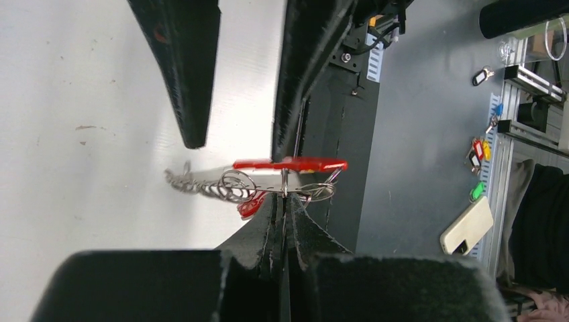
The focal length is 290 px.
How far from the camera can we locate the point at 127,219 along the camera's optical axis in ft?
1.058

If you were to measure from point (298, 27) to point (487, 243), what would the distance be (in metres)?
0.765

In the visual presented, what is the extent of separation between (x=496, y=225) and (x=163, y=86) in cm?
76.2

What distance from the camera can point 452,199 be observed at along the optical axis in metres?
0.594

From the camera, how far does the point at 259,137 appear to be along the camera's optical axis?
1.280 feet

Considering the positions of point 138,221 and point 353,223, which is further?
point 353,223

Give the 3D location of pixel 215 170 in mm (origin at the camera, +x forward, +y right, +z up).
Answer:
(364, -91, -8)

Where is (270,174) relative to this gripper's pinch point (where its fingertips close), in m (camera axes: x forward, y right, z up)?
(0.241, -0.023, 0.004)

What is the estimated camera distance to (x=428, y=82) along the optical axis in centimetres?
54.3

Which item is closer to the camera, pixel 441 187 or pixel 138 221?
pixel 138 221

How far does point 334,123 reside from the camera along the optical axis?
0.446 metres

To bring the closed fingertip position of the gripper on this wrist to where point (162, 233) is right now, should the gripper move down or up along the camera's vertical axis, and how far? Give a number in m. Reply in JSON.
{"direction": "down", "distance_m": 0.063}

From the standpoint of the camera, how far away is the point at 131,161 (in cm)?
32.1

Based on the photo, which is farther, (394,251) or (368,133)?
(394,251)

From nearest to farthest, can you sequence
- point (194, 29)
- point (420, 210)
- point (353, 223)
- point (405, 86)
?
point (194, 29) < point (353, 223) < point (405, 86) < point (420, 210)

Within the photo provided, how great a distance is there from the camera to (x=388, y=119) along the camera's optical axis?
19.60 inches

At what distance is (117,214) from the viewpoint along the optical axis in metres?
0.317

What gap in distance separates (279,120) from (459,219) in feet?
2.015

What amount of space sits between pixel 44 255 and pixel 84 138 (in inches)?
4.88

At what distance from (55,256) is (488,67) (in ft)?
2.671

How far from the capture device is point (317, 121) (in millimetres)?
432

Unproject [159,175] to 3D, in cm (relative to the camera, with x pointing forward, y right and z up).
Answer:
(33.5, -14.9, -1.4)

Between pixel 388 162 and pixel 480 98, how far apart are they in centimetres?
30.2

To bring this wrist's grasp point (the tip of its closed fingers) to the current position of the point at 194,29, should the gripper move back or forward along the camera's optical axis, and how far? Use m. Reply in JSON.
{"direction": "back", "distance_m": 0.035}

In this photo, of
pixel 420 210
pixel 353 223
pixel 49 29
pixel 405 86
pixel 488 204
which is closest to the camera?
pixel 49 29

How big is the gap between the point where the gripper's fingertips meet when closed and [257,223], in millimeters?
50

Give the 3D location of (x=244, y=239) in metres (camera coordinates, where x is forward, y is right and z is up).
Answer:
(0.084, -0.013, -0.022)
